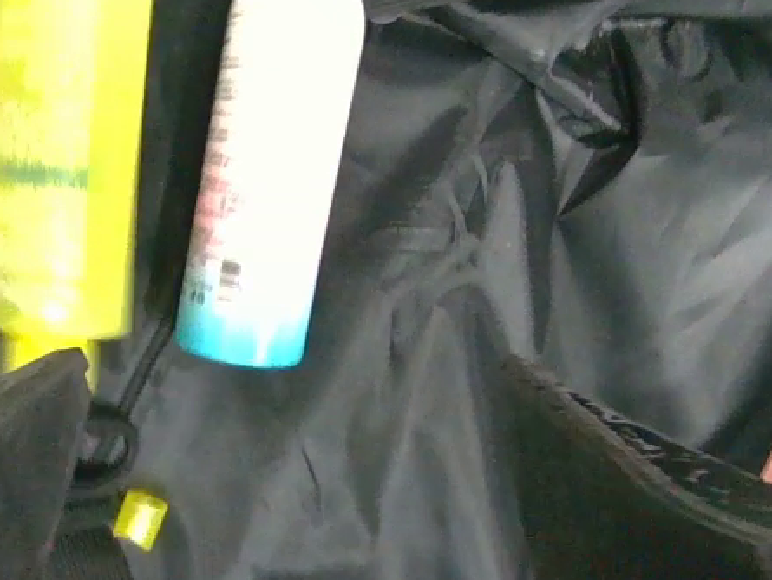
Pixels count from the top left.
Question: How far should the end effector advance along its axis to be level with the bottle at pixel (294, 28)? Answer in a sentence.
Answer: The remaining forward travel before the fingers are even with the bottle at pixel (294, 28) is 13.0 centimeters.

